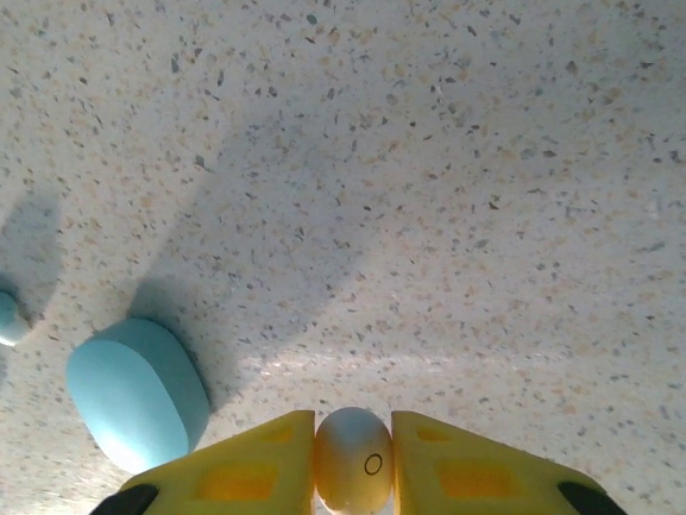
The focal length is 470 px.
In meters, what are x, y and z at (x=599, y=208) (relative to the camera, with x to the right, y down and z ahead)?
(0.079, -0.015, 0.142)

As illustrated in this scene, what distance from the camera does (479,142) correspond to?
14.3 centimetres

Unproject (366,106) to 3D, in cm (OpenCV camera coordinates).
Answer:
(0.7, -4.7, 14.6)

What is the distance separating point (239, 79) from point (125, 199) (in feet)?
0.203

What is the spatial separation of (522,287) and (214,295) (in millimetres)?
110

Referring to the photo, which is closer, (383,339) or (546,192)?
(546,192)

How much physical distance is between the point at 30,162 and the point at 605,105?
197mm

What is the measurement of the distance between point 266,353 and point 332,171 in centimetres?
7.4

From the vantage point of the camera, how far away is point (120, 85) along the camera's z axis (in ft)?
0.518

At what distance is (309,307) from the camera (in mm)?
170

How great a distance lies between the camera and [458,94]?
0.140m

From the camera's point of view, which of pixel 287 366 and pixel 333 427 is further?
pixel 287 366

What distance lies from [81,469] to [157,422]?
86 millimetres

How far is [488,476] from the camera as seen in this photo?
0.229 ft

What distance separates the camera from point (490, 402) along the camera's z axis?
0.167 metres

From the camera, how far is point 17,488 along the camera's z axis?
0.226 meters

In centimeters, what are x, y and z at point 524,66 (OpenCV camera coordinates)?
(5.3, -5.6, 13.5)

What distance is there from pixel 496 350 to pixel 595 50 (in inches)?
3.84

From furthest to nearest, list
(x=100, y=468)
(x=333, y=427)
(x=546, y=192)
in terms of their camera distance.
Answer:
1. (x=100, y=468)
2. (x=546, y=192)
3. (x=333, y=427)

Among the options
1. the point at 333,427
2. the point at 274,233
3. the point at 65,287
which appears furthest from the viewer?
the point at 65,287

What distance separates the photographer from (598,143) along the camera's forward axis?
0.449ft

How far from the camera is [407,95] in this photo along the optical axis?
0.143 m
